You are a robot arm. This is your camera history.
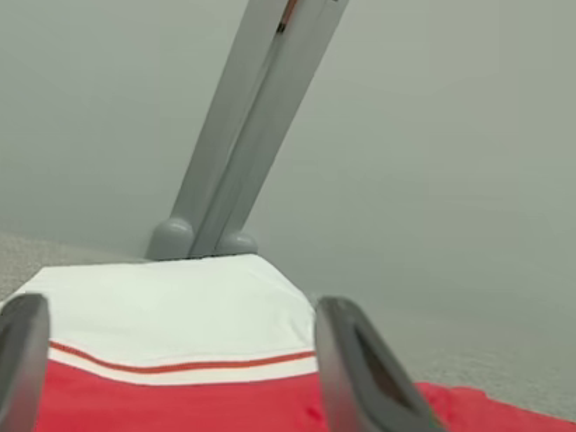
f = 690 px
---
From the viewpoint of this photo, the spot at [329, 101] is 0.628 m away.
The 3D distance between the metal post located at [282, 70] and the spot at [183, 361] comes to 0.391 m.
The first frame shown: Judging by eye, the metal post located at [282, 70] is 0.603 m from the camera.
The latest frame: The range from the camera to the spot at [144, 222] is 0.642 m.
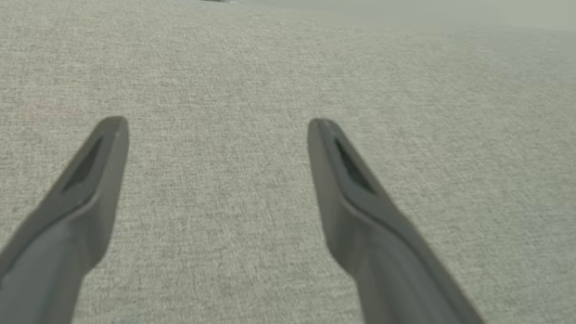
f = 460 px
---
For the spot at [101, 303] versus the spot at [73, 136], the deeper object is the spot at [73, 136].
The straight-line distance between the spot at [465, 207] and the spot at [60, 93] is 0.205 m.
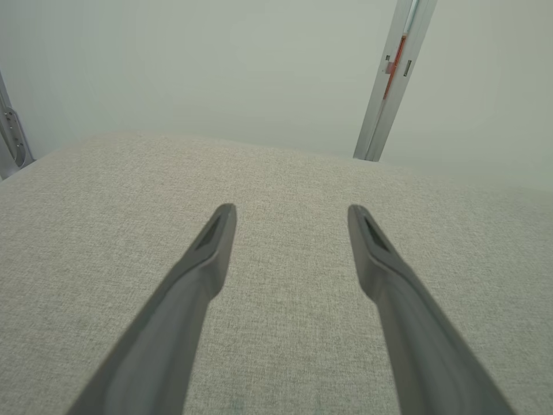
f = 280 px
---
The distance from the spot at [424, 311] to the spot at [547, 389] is 0.221 m.
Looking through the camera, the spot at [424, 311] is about 0.065 m away.
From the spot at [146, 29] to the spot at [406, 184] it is 0.663 m.
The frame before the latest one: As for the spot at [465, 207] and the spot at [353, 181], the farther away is the spot at [465, 207].
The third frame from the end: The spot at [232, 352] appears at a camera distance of 0.272 m.
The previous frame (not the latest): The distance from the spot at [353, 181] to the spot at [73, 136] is 0.149 m.
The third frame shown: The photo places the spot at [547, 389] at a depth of 0.182 m.
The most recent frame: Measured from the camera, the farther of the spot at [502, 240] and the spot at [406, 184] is the spot at [406, 184].
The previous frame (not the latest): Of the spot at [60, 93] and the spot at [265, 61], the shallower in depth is the spot at [60, 93].
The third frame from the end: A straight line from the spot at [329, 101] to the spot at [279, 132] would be 0.051 m long.
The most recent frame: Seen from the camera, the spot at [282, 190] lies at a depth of 0.335 m.
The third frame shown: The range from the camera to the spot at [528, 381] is 0.186 m.
